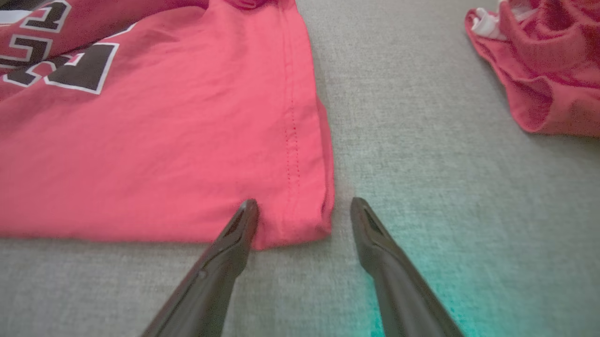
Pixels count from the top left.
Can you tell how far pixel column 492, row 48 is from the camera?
14.2 centimeters

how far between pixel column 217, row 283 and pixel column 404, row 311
5.3 centimeters

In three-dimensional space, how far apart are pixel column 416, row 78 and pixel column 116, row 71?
20.3 centimeters

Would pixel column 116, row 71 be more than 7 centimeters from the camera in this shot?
yes

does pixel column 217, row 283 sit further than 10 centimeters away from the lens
no

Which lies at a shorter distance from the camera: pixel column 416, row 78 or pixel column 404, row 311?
pixel column 404, row 311

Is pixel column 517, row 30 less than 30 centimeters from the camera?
yes

